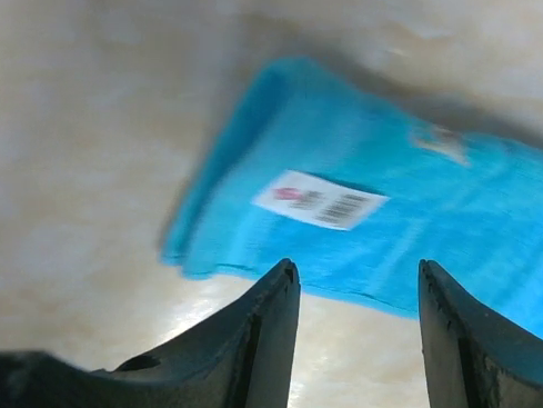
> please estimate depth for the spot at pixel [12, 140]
187 millimetres
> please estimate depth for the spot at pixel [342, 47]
182 millimetres
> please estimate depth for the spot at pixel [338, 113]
164 millimetres
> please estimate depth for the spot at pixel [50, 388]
36 millimetres
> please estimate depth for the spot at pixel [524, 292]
267 millimetres
